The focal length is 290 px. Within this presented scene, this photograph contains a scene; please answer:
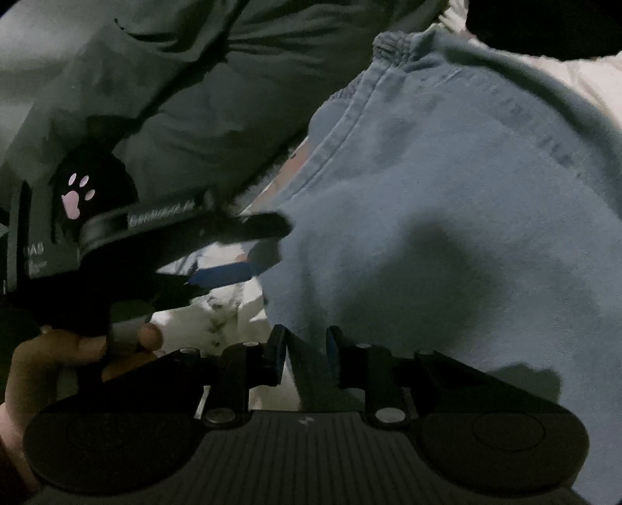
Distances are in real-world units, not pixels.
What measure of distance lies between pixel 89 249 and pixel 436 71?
0.273 metres

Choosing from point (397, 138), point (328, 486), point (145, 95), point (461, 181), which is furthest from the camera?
point (145, 95)

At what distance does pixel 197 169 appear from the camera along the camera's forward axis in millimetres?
406

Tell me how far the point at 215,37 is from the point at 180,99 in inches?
4.13

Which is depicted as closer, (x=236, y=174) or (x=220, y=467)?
(x=220, y=467)

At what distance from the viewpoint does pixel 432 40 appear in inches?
7.26

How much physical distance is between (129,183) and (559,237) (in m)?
0.555

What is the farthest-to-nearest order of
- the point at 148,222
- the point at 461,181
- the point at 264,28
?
the point at 264,28 → the point at 461,181 → the point at 148,222

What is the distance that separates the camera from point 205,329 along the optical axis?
0.301m

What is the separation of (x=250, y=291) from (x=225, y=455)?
0.285m

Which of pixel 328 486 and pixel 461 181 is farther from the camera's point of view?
pixel 461 181

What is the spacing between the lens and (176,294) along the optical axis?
8.48 inches

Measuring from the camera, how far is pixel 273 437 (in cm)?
4.9

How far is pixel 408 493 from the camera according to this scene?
0.113 feet

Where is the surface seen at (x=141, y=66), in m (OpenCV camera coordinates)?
(-0.245, -0.284, 0.288)

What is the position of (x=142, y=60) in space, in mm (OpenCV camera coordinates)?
(-241, -291, 283)

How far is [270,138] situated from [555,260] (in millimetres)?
364

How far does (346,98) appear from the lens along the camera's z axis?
24.9cm

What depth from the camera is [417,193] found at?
16.7cm

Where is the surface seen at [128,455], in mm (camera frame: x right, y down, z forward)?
(-35, 37, 38)

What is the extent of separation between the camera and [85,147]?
354 mm

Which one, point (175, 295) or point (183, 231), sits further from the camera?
point (175, 295)

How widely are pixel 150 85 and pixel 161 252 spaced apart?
34.0 cm
